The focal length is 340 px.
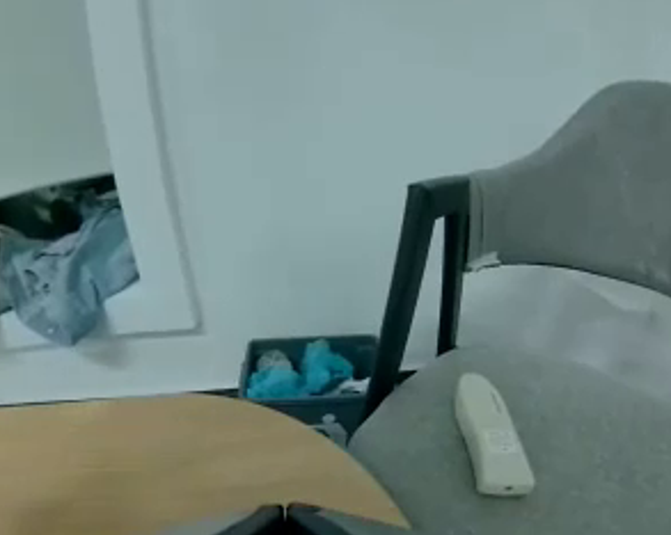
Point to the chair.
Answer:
[608,529]

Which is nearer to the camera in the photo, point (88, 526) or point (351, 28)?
point (88, 526)

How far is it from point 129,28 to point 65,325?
560mm

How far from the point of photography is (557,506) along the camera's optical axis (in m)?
0.202

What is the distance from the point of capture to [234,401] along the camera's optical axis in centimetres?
29.5

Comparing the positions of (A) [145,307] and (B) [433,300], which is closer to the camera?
(A) [145,307]

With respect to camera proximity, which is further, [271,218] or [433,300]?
[433,300]

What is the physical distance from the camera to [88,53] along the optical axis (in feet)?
2.048

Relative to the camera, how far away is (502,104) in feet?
2.211

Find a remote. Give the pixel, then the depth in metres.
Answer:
(488, 433), 0.247 metres

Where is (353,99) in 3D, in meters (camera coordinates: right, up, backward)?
(0.037, 0.307, -0.624)

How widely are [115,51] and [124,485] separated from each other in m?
0.655

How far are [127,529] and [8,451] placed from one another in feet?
0.542

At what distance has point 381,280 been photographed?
30.18 inches

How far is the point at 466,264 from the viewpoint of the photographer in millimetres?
418

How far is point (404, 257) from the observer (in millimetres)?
320

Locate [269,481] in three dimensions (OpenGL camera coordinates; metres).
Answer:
(-0.046, -0.154, -0.218)

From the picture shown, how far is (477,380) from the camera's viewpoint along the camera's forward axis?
31.1 cm

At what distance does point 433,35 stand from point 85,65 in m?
0.725
